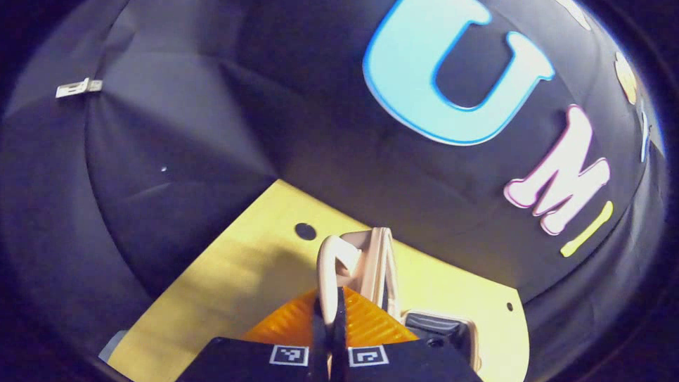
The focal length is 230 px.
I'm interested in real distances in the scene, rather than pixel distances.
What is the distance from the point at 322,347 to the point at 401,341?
3.3 centimetres

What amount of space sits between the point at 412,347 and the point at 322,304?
0.056m

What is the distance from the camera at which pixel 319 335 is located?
80 mm

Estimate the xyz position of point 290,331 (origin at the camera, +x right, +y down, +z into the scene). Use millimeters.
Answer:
(-21, 73, 82)

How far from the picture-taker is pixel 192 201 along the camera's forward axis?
471mm

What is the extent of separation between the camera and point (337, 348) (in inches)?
2.83

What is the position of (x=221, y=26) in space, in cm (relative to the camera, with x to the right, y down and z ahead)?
(-20.6, -33.2, 25.3)

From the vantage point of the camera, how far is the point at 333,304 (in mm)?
105

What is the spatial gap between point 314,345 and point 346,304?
43 mm

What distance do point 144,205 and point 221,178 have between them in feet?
0.711

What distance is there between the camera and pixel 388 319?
0.093 metres

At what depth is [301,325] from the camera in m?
0.088

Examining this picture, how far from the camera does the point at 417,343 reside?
0.065 meters

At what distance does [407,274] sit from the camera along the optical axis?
52.6cm

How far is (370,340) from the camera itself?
0.075 m

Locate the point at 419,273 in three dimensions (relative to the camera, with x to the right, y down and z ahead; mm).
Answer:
(217, 253, 545)

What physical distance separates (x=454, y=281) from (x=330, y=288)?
62.9 centimetres
